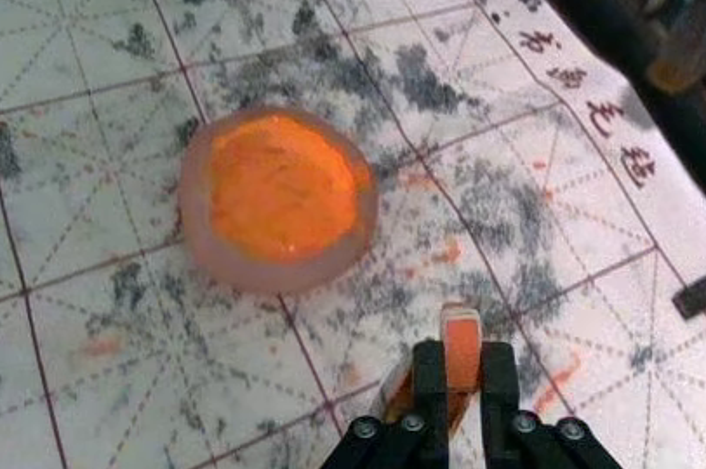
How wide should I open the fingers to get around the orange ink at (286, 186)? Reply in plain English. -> A gripper closing on the orange ink at (286, 186) needs an opening of about 0.070 m.
